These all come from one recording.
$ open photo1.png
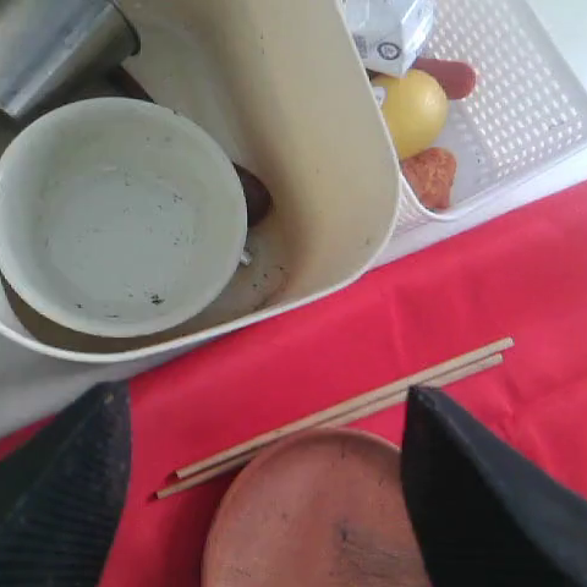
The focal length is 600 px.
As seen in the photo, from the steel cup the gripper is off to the right.
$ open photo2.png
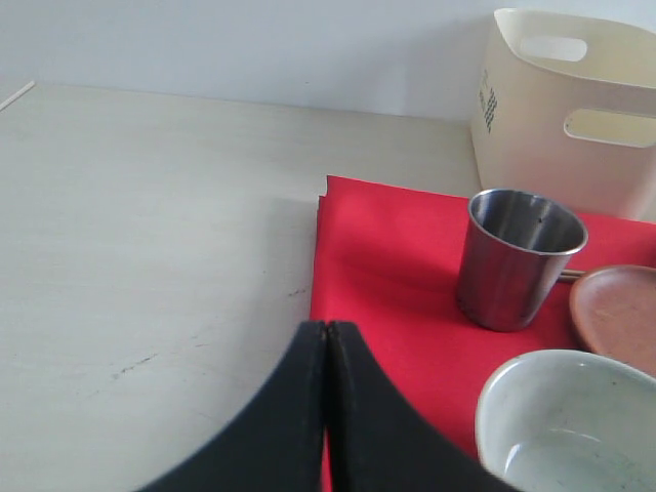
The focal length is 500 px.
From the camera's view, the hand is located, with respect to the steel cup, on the left.
